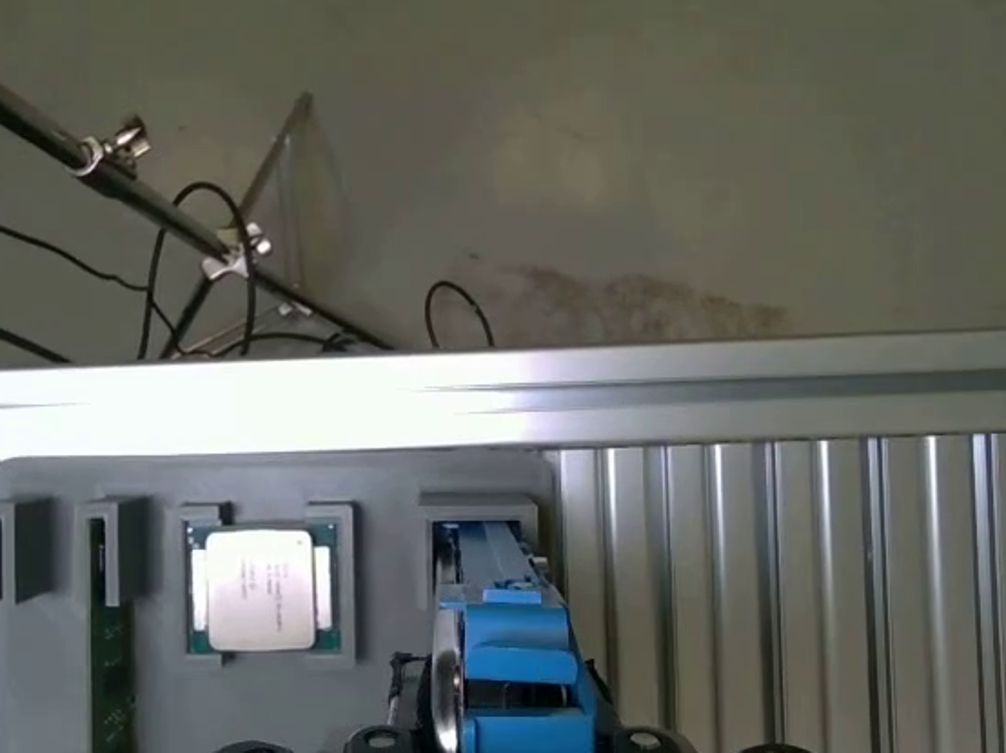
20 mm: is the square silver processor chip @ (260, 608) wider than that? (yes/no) yes
